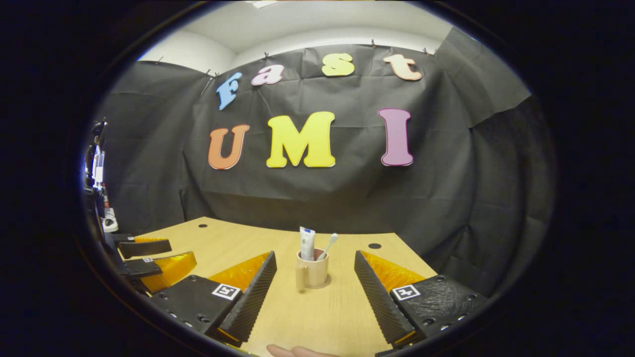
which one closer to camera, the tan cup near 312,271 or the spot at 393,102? the tan cup near 312,271
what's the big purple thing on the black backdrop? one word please letter
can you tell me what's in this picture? a gripper's black and orange jaws are on either side of a cup holding a tube and a toothbrush on a wooden table, with colorful letters spelling "fast umi" on a black backdrop behind.
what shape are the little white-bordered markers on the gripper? they're square.
